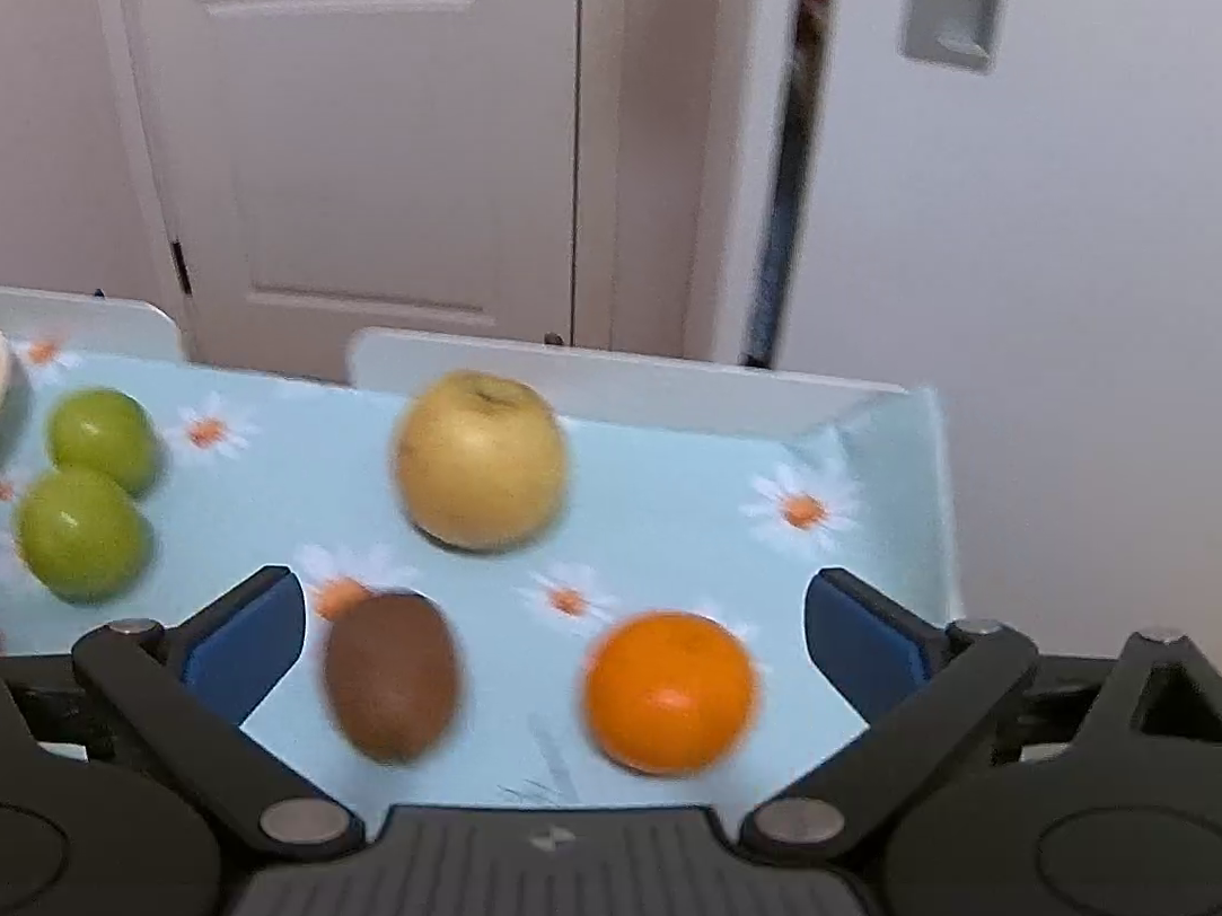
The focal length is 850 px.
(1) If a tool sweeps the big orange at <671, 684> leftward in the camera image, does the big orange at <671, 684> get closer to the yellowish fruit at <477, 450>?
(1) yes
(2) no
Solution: 1
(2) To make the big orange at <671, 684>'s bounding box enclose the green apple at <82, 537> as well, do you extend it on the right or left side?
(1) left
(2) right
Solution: 1
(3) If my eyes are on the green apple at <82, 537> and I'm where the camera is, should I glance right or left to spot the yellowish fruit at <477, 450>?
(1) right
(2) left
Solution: 1
